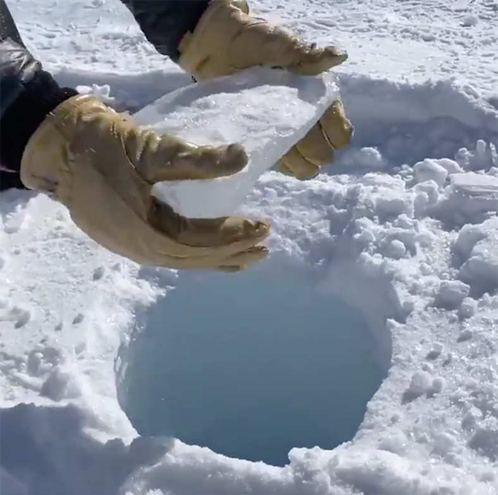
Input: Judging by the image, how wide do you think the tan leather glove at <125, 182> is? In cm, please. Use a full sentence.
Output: The true width of the tan leather glove at <125, 182> is 11.4 centimeters.
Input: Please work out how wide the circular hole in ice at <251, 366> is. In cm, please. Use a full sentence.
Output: The width across the circular hole in ice at <251, 366> works out to 30.5 centimeters.
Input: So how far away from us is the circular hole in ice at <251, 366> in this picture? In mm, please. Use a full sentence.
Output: The depth of the circular hole in ice at <251, 366> is 1480 millimeters.
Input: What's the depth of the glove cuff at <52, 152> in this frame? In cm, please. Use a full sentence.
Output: Looking through the camera, the glove cuff at <52, 152> is about 114.3 centimeters away.
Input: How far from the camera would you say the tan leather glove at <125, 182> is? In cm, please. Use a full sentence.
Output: The tan leather glove at <125, 182> sits 112.4 centimeters from the camera.
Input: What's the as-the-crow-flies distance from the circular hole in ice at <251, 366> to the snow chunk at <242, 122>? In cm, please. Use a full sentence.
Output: The 3D distance between the circular hole in ice at <251, 366> and the snow chunk at <242, 122> comes to 36.6 centimeters.
